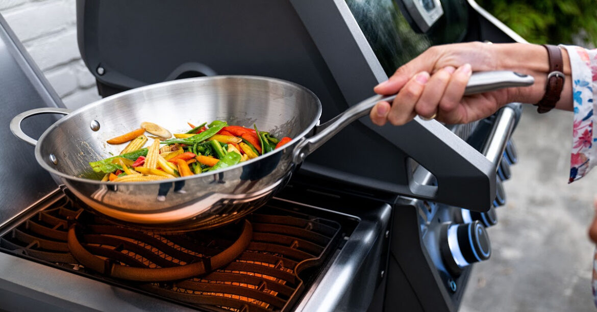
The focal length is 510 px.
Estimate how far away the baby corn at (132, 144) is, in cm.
79.9
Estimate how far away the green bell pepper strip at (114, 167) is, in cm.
75.1
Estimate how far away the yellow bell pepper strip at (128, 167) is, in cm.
73.1
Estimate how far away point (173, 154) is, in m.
0.764
